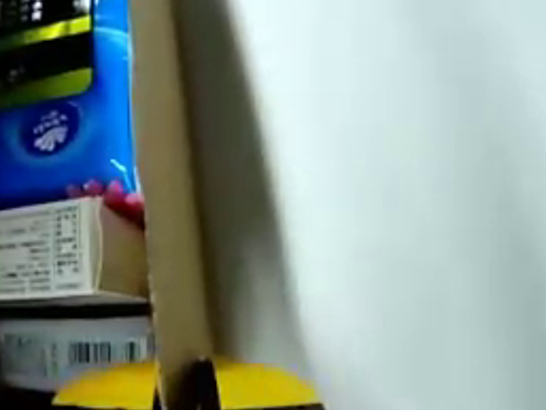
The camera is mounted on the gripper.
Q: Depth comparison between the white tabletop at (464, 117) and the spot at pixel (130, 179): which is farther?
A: the white tabletop at (464, 117)
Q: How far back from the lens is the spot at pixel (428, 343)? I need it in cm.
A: around 16.5 cm
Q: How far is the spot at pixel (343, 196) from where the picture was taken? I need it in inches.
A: around 7.2 in
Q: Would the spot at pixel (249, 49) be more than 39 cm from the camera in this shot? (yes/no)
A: no
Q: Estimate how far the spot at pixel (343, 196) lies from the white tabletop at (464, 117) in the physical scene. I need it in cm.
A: around 6.9 cm
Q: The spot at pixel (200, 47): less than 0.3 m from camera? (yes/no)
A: yes
